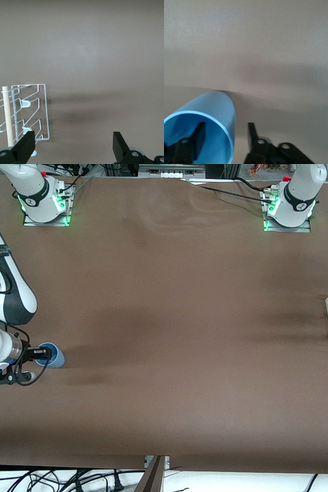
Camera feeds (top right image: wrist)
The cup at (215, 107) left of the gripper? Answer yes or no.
yes

